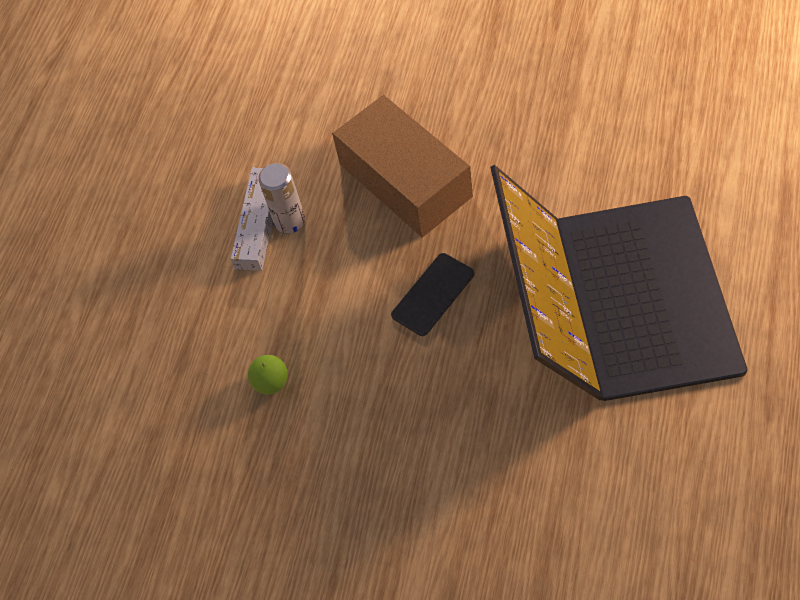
I want to know how far the box near (252, 228) is from the camera.
A. 1.9 meters B. 1.2 meters
A
I want to know how far the phone near (432, 294) is from the camera.
A. 1.8 meters B. 1.0 meters
A
I want to know how far the laptop near (619, 295) is from the camera.
A. 1.2 meters B. 1.8 meters C. 3.8 meters D. 2.6 meters
B
I want to know how far point (78, 56) is from the camera.
A. 2.2 meters B. 4.6 meters
A
I want to know how far the can near (281, 198) is from the camera.
A. 1.8 meters B. 1.2 meters C. 0.8 meters
A
I want to know how far point (442, 408) is from the camera.
A. 2.6 meters B. 1.7 meters
B
